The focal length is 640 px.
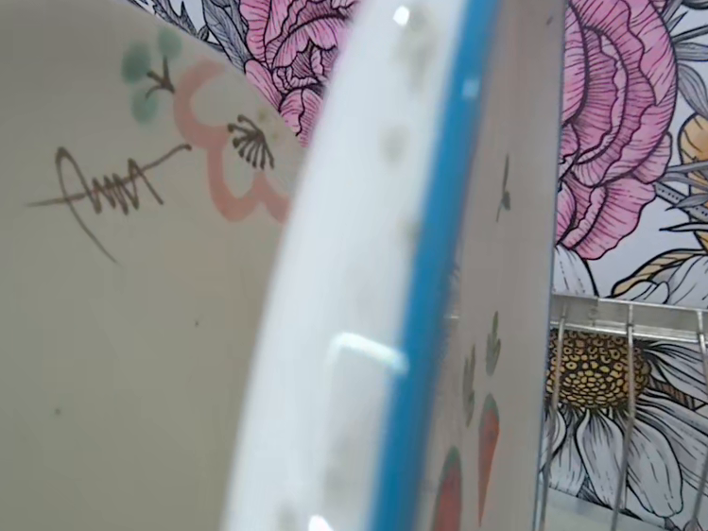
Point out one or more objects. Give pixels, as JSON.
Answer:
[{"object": "white fruit-print plate", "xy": [354, 442]}]

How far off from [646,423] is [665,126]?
227 millimetres

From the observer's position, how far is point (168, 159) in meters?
0.160

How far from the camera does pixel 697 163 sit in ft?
1.333

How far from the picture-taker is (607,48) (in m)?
0.407

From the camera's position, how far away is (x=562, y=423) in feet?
1.796

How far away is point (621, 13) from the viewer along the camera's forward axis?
1.299 ft

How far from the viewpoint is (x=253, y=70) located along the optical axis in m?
0.554

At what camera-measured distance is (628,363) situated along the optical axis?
1.602 ft

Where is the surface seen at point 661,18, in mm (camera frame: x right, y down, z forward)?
(177, -129, 386)

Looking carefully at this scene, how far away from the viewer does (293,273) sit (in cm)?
5.9

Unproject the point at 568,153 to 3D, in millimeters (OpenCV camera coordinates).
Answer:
(146, -67, 446)
